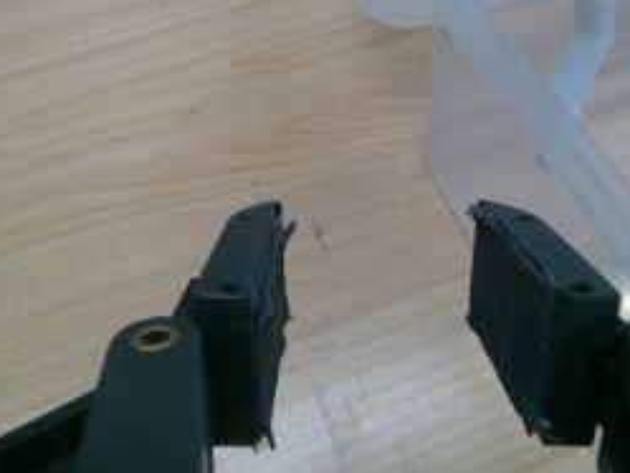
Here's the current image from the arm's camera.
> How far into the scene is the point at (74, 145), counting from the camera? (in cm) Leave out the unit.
27.9
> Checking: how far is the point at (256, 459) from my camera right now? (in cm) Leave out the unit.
19.9
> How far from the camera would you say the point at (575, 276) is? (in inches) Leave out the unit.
3.1
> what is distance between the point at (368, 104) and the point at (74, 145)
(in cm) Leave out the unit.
15.1
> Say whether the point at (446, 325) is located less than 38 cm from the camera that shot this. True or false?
True
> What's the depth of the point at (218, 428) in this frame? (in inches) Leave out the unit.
3.2
